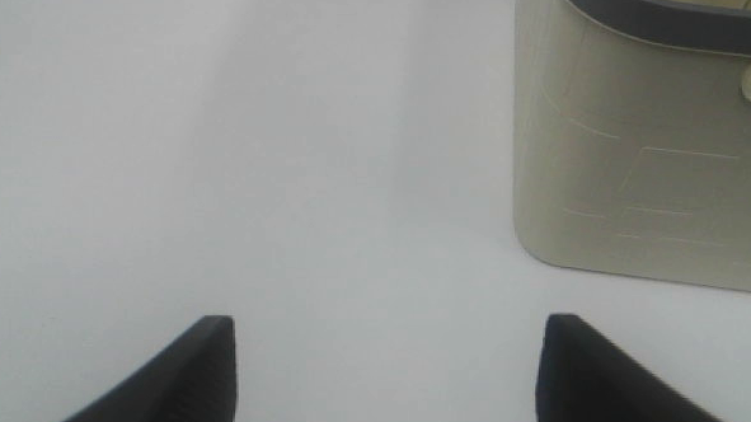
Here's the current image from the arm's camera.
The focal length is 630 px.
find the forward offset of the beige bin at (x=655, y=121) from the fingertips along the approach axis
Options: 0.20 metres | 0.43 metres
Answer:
0.20 metres
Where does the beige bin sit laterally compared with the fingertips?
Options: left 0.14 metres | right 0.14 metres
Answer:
right 0.14 metres
